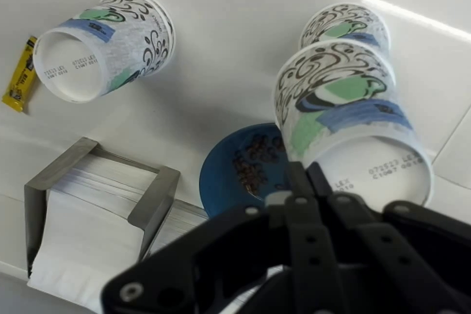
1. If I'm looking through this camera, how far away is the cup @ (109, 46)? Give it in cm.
Somewhere near 28.6 cm.
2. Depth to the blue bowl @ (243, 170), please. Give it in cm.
44.8 cm or so.
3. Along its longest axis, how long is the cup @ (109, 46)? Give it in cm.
13.9 cm or so.
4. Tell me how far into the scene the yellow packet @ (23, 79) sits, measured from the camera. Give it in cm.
Looks like 43.9 cm.
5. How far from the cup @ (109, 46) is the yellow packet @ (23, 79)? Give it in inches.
8.8 in or so.
